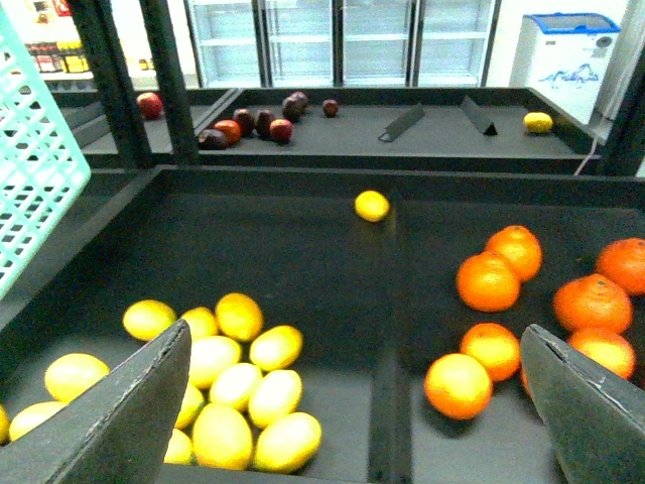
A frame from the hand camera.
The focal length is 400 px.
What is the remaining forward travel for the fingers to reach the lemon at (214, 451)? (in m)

Estimated 0.184 m.

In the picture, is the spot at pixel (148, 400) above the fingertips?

No.

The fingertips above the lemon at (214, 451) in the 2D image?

Yes.

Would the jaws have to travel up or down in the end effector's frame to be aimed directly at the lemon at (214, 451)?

For pointing at the lemon at (214, 451), the required vertical shift in the gripper's own frame is down.

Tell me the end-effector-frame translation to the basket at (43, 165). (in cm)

Using the gripper's own axes, the move from the fingertips to the basket at (43, 165) is 28.9 cm left, 6.0 cm down and 31.0 cm forward.

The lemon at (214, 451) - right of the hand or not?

No.

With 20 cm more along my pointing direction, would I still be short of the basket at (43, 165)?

Yes.

